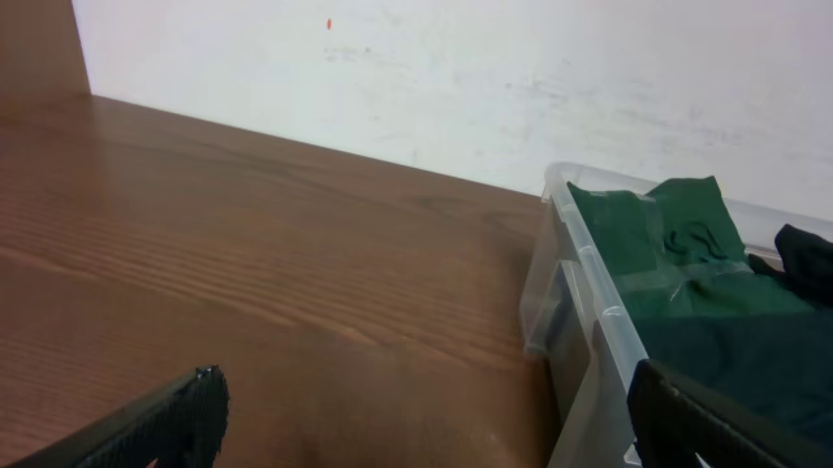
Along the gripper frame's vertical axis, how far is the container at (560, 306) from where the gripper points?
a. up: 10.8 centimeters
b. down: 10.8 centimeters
b.
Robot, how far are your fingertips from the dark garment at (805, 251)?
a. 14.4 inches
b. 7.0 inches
a.
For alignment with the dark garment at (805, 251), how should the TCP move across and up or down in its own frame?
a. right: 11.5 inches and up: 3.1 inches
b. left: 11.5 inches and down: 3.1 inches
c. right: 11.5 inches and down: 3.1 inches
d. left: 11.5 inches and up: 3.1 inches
c.
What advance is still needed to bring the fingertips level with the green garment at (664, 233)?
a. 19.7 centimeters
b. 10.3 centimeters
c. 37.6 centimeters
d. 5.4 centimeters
a.
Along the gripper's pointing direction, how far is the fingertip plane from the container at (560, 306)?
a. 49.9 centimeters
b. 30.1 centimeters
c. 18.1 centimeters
c.
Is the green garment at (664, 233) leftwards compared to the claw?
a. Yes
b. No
b.
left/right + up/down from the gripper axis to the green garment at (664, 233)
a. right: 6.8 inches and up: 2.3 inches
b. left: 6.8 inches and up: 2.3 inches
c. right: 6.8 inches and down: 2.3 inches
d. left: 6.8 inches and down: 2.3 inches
c.
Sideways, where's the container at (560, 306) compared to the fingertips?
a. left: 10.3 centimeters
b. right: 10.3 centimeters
b.
